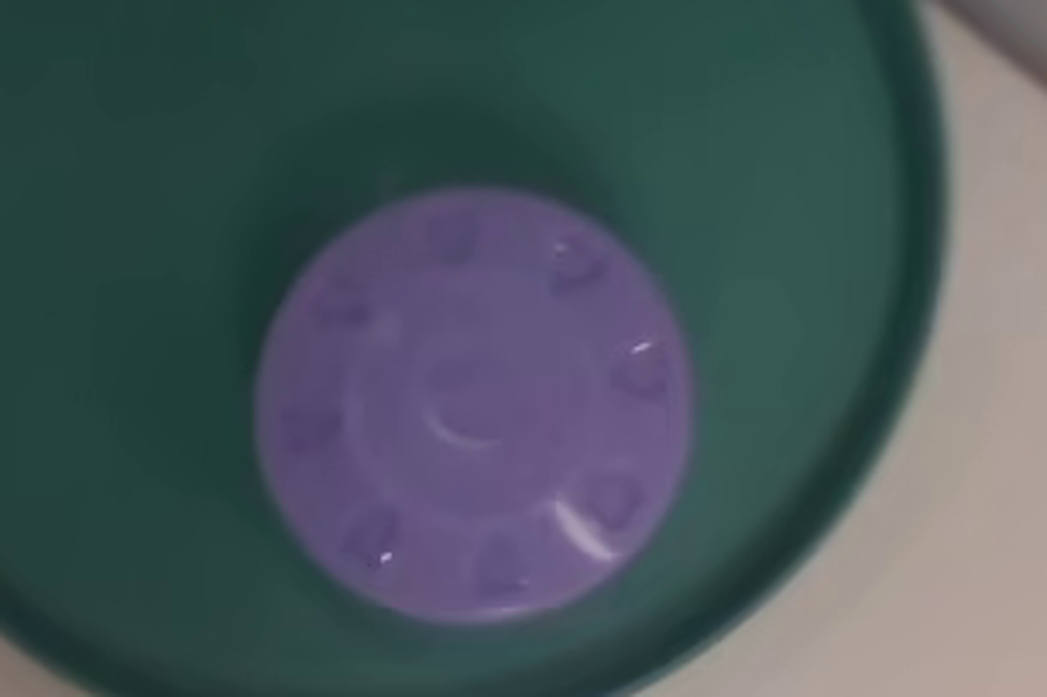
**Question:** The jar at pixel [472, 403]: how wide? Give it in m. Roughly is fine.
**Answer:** 0.08

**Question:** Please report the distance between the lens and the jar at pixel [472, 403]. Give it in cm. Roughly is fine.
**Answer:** 38

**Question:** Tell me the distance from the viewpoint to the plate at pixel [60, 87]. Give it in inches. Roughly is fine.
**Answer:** 17

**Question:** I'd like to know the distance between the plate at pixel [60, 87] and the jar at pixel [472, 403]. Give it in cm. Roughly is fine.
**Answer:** 11

